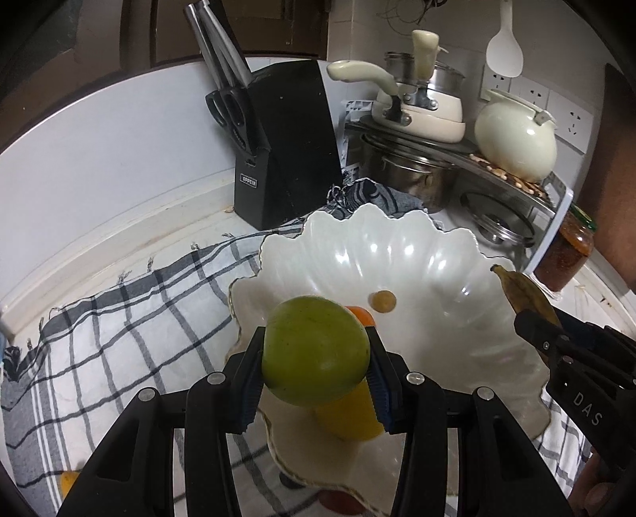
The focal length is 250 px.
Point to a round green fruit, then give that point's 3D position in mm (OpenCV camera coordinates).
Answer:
[314,354], at (0, 29, 82)

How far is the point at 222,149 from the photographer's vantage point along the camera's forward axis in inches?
12.96

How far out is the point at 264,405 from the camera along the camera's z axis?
0.401 feet

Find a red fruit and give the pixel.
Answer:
[338, 502]

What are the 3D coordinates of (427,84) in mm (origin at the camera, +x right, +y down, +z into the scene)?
(171, -284, 264)

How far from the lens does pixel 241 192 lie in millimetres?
332

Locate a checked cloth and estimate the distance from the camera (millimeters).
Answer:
(119, 318), 212 millimeters

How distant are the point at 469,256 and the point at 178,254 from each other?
1.195 ft

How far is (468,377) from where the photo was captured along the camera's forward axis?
0.181 metres

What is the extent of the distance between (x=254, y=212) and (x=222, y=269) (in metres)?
0.099

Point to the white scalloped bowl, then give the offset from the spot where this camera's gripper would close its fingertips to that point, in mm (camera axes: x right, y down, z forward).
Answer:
(417, 246), offset (118, -62, 132)

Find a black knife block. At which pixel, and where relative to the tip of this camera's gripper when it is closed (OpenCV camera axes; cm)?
(282,139), offset (-3.8, -19.0, 12.8)

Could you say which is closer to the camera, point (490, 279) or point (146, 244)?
point (490, 279)

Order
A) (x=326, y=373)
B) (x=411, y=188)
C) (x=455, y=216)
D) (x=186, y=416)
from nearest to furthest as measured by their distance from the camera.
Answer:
(x=186, y=416) < (x=326, y=373) < (x=411, y=188) < (x=455, y=216)

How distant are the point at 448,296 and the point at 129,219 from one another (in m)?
0.434

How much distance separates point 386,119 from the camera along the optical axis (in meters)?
0.336

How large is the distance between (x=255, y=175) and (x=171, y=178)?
0.136 meters

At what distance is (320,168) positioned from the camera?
330 mm

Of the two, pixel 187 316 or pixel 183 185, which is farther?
pixel 183 185

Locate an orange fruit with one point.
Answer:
(68,481)

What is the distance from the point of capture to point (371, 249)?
0.265 metres

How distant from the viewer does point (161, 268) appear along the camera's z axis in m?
0.272

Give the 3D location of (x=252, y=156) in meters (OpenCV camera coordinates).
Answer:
(-0.080, -0.145, 0.280)
